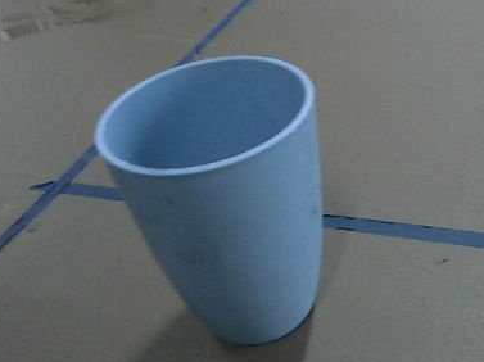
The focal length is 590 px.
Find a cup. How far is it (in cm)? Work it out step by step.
Position in the image: (208, 148)
Endpoints: (178, 67), (307, 314)
Apparent size = √((307 - 178)² + (314 - 67)²) = 279 px
Physical size ≈ 11.8 cm
Depth = focal length × physical size / apparent size = 590 × 11.8 / 279 = 25.0 cm
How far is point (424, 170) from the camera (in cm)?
33.9
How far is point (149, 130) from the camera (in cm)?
24.1
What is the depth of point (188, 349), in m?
0.26
